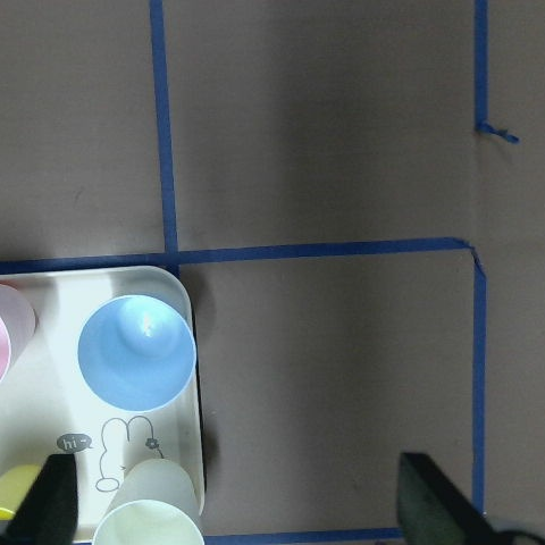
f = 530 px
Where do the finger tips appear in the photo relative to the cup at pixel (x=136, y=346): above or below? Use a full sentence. In the photo, the finger tips are below the cup at pixel (x=136, y=346).
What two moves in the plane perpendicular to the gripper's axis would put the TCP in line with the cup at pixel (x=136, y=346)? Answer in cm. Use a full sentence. The alignment correction needed for the cup at pixel (x=136, y=346) in gripper coordinates is 6.6cm to the left and 2.8cm down.
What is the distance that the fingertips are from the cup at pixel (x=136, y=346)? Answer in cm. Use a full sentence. Distance from the claw tips to the cup at pixel (x=136, y=346) is estimated at 26.3cm.
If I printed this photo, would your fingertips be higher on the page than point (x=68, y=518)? Yes.
